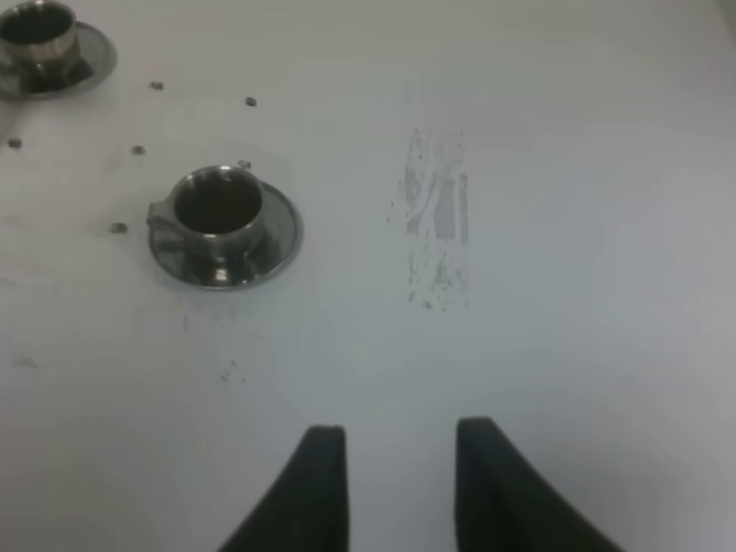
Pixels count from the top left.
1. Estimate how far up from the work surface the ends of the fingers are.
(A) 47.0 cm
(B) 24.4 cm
(B)
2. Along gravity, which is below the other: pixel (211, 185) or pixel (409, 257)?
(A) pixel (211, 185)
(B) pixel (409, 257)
(B)
